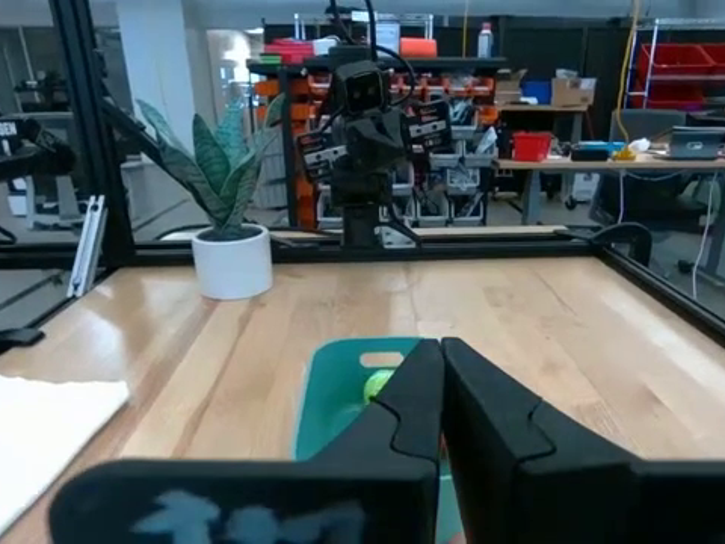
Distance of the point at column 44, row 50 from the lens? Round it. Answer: approx. 426 centimeters
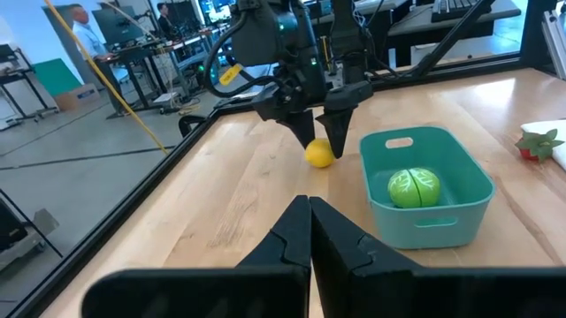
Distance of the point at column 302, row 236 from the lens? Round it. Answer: approx. 7 centimeters
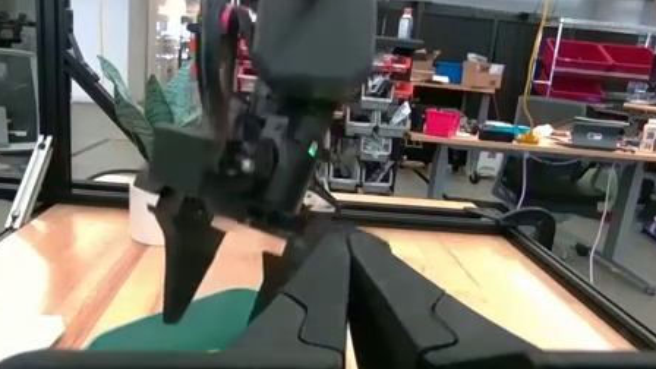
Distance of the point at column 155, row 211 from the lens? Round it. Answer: approx. 31 centimeters
